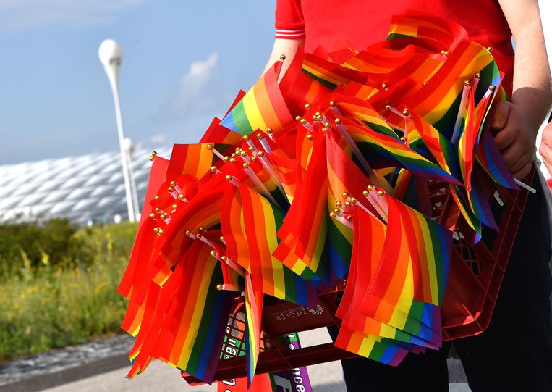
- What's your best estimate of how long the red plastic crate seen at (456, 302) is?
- 40.1 centimetres.
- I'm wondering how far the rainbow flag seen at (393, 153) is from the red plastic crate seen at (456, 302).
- 17.2 centimetres.
